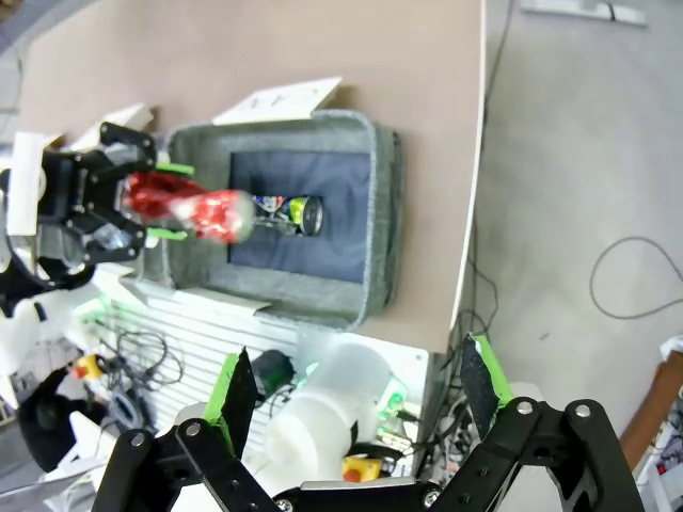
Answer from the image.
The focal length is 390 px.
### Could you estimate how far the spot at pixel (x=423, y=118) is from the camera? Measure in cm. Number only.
42.0

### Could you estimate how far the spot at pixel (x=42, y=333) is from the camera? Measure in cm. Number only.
80.9

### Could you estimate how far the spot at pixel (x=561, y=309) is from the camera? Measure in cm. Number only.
108.5

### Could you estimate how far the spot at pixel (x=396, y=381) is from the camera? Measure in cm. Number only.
56.7

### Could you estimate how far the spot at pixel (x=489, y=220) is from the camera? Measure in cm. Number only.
116.0

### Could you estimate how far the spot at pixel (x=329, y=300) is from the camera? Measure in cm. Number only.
43.9

